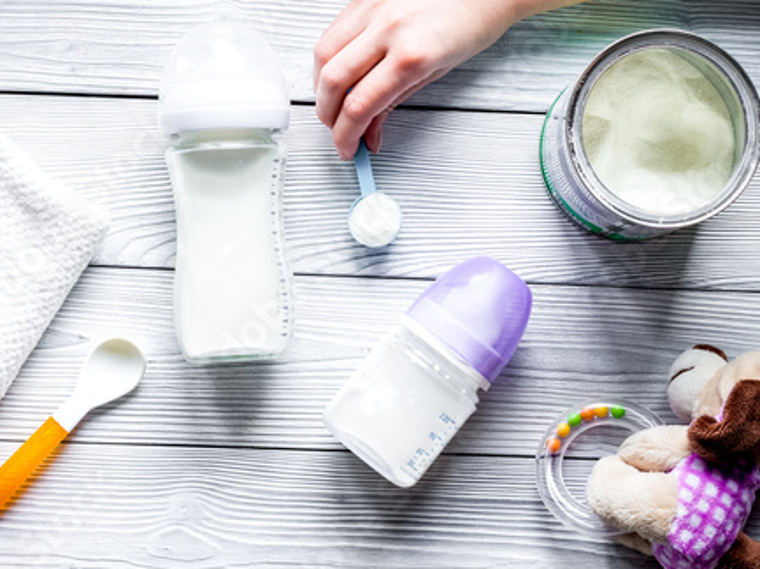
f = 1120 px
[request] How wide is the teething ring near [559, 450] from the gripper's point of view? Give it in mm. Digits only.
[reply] 71
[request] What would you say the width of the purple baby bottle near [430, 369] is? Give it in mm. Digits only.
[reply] 59
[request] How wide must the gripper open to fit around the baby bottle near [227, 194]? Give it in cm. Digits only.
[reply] 5.7
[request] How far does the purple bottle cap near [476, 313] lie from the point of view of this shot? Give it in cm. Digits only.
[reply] 57.5
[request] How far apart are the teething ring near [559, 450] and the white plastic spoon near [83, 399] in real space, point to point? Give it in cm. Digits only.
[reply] 26.8
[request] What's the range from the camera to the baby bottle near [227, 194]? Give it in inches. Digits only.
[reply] 23.6
